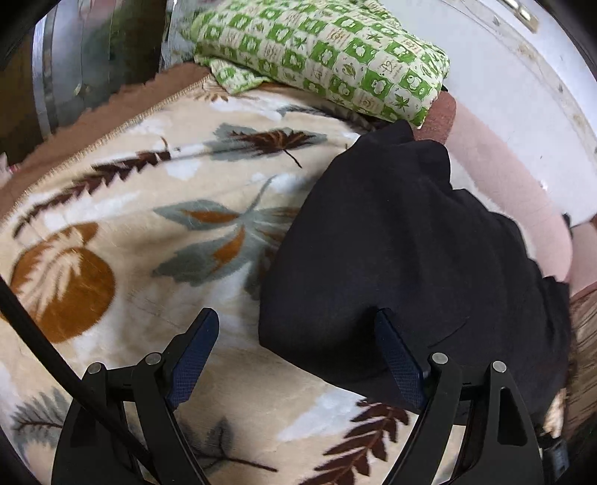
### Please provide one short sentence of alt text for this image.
A gripper reaches towards a black cloth lying on a leaf-patterned blanket, with a green-and-white pillow behind it.

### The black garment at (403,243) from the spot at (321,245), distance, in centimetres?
5.1

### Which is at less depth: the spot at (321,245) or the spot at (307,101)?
spot at (321,245)

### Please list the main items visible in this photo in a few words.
Black cloth, patterned blanket, checked pillow, gripper jaws

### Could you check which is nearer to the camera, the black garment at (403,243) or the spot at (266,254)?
black garment at (403,243)

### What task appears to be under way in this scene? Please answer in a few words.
Handling or folding a dark cloth

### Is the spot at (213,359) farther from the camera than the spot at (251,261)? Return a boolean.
false

